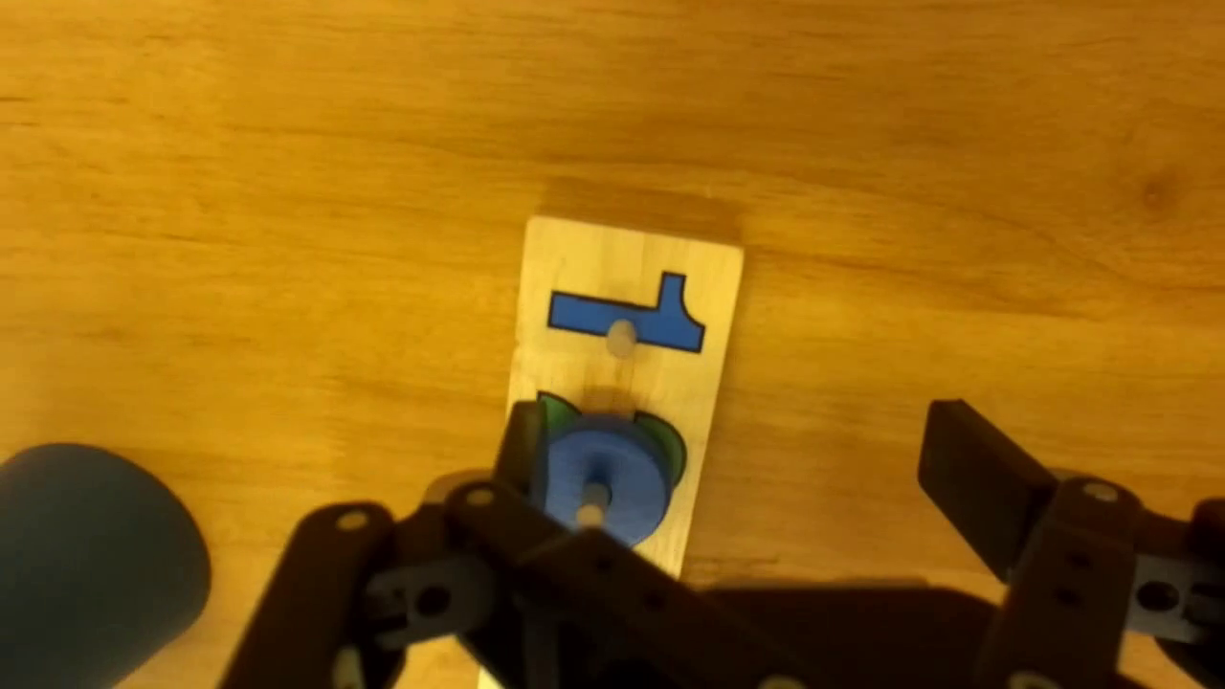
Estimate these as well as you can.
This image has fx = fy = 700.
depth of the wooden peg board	0.19 m
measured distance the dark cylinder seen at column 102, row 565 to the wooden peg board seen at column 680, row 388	0.17 m
